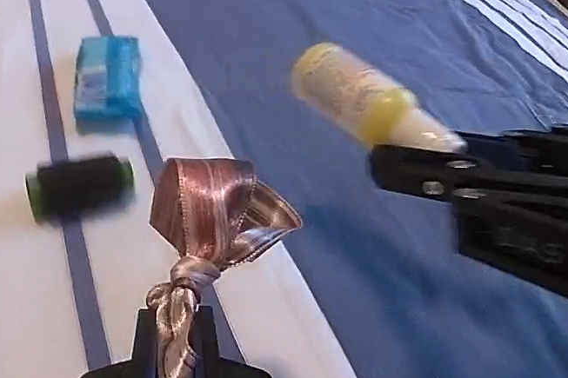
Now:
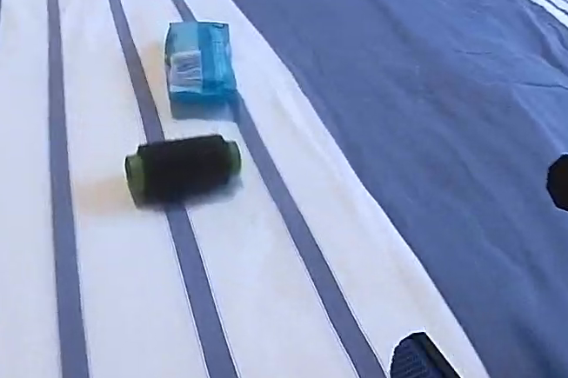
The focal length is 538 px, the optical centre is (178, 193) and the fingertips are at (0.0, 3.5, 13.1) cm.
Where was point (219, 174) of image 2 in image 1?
[112, 192]
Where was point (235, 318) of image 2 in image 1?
[119, 333]
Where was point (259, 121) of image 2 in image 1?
[160, 137]
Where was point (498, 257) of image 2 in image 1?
[389, 273]
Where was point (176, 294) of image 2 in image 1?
[66, 310]
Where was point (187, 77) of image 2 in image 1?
[92, 95]
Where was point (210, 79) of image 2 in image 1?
[113, 97]
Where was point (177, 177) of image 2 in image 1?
[72, 196]
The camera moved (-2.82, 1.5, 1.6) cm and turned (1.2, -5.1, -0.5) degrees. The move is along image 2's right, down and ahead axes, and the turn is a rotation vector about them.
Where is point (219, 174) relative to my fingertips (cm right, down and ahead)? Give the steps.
Same point in image 1: (112, 192)
Lens distortion: small
With the camera's turn undone = (112, 192) rotated by (-1.2, 5.1, 0.5) degrees = (160, 203)
Disparity in x = 160 - 219 = -59 px
Pixels from centre = 160 - 178 = -18 px
Depth = (focal length × move right - pixels from centre × move ahead) / disparity = (538 × (-2.82) - (-18) × 1.6) / (-59) = (-1517.16 - (-28.8)) / (-59) = -1488.36 / (-59) = 25.2 cm
Right of the camera = (x - centre x) × depth / focal length = (219 - 178) × 25.2 / 538 = 1.9 cm
Down from the camera = (y - centre y) × depth / focal length = (174 - 193) × 25.2 / 538 = -0.9 cm
From the fingertips = (right, down, depth) - fingertips = (1.9, -0.9, 25.2) - (0.0, 3.5, 13.1) = (1.9, -4.4, 12.1) cm
Would closing now pinch that exact spot? no
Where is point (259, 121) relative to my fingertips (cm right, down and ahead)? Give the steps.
Same point in image 1: (160, 137)
Lens distortion: small
With the camera's turn undone = (160, 137) rotated by (-1.2, 5.1, 0.5) degrees = (208, 148)
Disparity in x = 208 - 259 = -51 px
Pixels from centre = 208 - 178 = 30 px
Depth = (focal length × move right - pixels from centre × move ahead) / disparity = (538 × (-2.82) - 30 × 1.6) / (-51) = (-1517.16 - 48) / (-51) = -1565.16 / (-51) = 30.7 cm
Right of the camera = (x - centre x) × depth / focal length = (259 - 178) × 30.7 / 538 = 4.6 cm
Down from the camera = (y - centre y) × depth / focal length = (121 - 193) × 30.7 / 538 = -4.1 cm
From the fingertips = (right, down, depth) - fingertips = (4.6, -4.1, 30.7) - (0.0, 3.5, 13.1) = (4.6, -7.6, 17.6) cm
Would closing now pinch that exact spot? no
